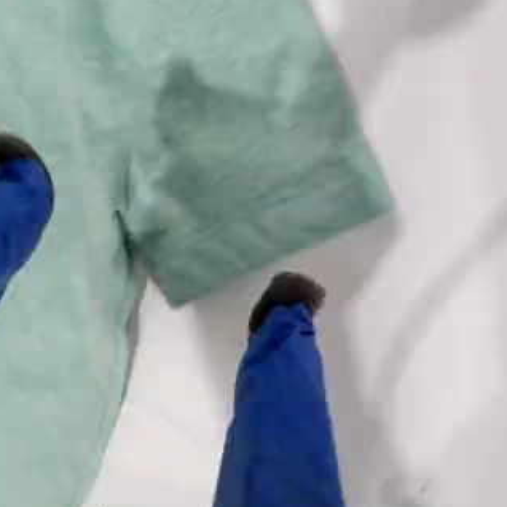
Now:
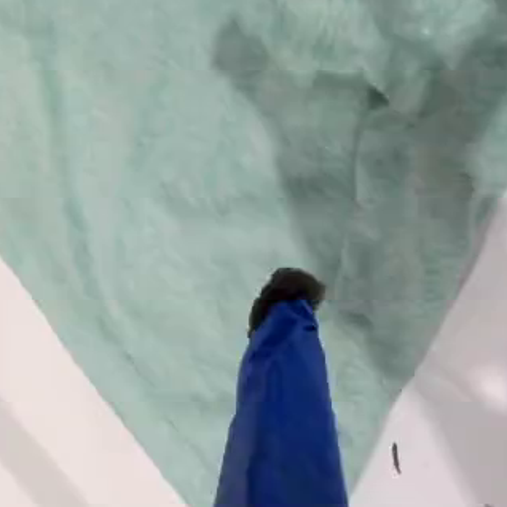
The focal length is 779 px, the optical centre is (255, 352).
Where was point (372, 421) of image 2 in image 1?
[90, 449]
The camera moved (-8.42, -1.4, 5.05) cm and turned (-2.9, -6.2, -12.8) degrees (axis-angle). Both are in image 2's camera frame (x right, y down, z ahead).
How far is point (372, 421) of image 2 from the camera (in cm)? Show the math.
In image 1: (90, 449)
Lens distortion: small
Corrected for the turn = (90, 449) rotated by (2.9, 6.2, 12.8) degrees = (164, 379)
Shift in x = 164 - 372 = -208 px
Pixels from centre = 164 - 255 = -91 px
Depth = (focal length * move right - pixels from centre * move ahead) / shift = (779 * (-8.42) - (-91) * 5.05) / (-208) = (-6559.18 - (-459.55)) / (-208) = -6099.63 / (-208) = 29.3 cm
